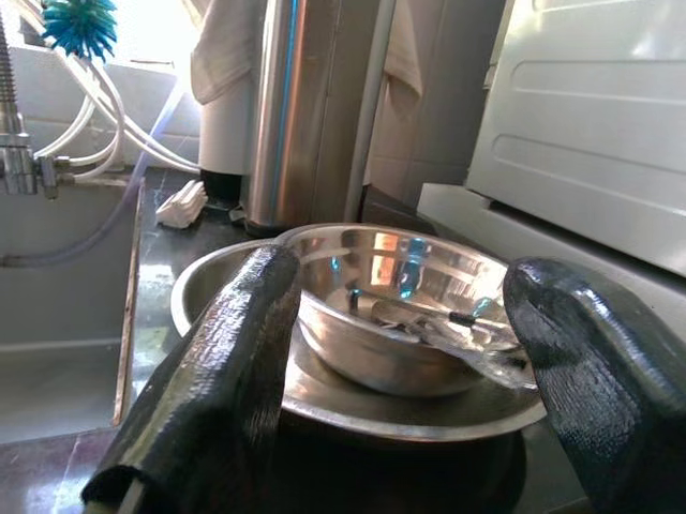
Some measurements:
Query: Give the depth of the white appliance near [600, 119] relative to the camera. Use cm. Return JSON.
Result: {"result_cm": 41.6}
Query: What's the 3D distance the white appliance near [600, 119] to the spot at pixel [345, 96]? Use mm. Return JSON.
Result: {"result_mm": 257}
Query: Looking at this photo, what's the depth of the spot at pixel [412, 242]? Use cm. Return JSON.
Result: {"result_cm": 27.9}
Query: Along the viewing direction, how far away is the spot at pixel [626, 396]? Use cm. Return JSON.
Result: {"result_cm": 6.0}
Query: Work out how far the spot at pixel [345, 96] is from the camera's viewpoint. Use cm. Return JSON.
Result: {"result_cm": 37.6}
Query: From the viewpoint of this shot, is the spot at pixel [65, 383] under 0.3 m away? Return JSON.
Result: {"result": false}
